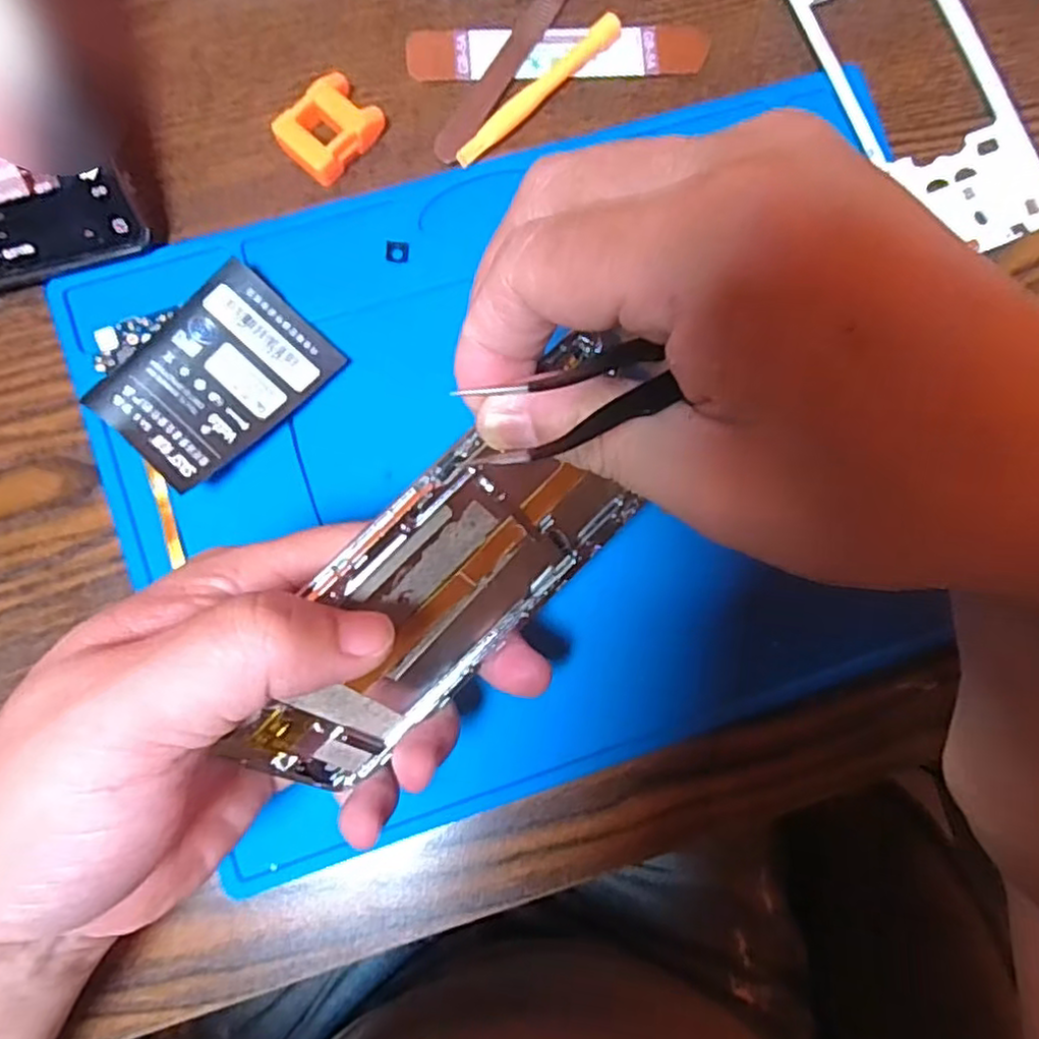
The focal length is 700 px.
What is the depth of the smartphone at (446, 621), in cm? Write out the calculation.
Edge pixels: (561, 458), (253, 768)
Physical size across the view ≈ 12.0 cm
Apparent size = √((561 − 253)² + (768 − 458)²) = 437 px
Distance = focal length × physical size ÷ apparent size = 700 × 12.0 ÷ 437 = 19.2 cm
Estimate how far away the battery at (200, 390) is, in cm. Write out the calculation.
Edge pixels: (137, 453), (293, 309)
Physical size across the view ≈ 7.5 cm
Apparent size = √((293 − 137)² + (453 − 309)²) = 212 px
Distance = focal length × physical size ÷ apparent size = 700 × 7.5 ÷ 212 = 24.8 cm
